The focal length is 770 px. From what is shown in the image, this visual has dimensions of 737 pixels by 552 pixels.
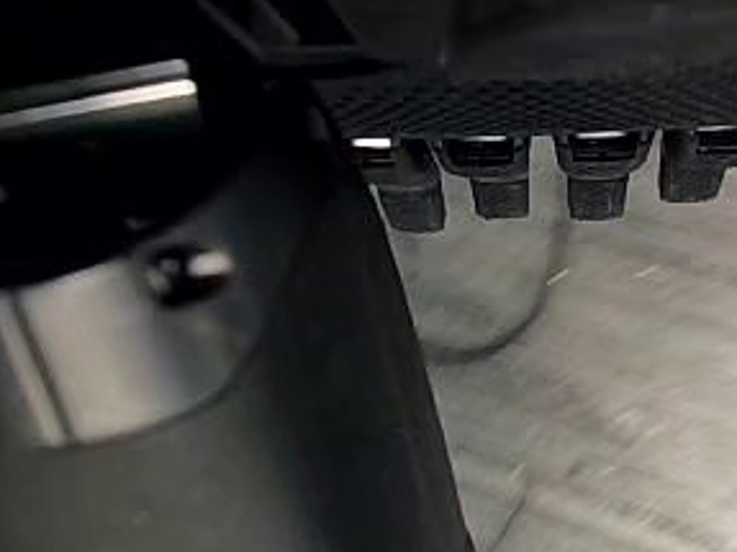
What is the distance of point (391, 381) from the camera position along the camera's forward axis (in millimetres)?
65

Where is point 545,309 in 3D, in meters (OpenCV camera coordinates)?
(0.142, 0.025, 0.619)

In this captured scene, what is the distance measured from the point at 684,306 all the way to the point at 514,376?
149mm

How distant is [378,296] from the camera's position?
6.6cm

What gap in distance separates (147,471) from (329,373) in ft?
0.04

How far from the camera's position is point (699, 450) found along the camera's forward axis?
55.4cm

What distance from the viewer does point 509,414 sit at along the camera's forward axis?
62.6 centimetres

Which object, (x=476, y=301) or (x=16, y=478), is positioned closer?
(x=16, y=478)

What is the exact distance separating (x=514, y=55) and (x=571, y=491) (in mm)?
588

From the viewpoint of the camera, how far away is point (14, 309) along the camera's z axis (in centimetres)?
4.7

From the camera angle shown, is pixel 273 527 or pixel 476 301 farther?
pixel 476 301

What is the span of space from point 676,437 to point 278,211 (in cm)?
57.7

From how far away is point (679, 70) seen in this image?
0.225 ft

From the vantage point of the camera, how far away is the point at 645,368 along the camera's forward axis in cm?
57.8

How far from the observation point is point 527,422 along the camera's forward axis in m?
0.62

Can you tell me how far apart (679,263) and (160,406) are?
0.58 m

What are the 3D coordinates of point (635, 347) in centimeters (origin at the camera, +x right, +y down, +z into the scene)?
(20.7, 5.4, 58.3)

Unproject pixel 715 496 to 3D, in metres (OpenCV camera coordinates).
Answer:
(0.262, 0.168, 0.546)

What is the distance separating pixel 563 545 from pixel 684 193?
21.04 inches

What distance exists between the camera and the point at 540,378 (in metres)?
0.62
